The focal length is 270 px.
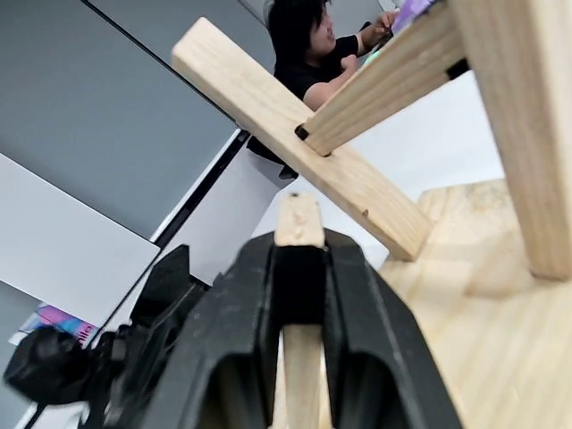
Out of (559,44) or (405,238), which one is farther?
(405,238)

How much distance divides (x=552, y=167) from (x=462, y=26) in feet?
0.176

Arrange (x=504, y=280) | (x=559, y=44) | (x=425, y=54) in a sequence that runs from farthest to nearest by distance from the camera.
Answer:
(x=504, y=280)
(x=425, y=54)
(x=559, y=44)

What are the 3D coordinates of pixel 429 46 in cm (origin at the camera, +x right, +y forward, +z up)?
(4.8, 9.2, 6.2)

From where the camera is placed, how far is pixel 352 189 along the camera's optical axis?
185mm

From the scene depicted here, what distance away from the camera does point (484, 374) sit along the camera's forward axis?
0.396ft

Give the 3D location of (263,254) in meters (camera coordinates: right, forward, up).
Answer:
(-0.007, 0.079, -0.007)

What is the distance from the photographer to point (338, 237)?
85mm

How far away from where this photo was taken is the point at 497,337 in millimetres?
126

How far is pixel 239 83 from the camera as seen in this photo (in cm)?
17.3

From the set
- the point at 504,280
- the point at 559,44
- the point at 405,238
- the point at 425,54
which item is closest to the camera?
the point at 559,44

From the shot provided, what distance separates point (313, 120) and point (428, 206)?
0.119 meters

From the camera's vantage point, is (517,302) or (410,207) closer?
(517,302)

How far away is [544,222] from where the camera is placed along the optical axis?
106 mm

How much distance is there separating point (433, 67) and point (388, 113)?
1.18 inches

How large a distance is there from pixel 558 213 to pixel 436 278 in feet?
0.261

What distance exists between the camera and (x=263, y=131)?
0.585 ft

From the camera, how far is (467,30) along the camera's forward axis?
0.253 feet

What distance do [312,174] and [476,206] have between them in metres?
0.109

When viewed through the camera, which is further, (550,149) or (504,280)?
(504,280)

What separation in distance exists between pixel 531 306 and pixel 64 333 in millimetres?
305

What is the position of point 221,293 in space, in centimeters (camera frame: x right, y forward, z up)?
(-1.7, 6.7, -1.6)

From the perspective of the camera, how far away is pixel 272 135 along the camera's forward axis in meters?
0.176
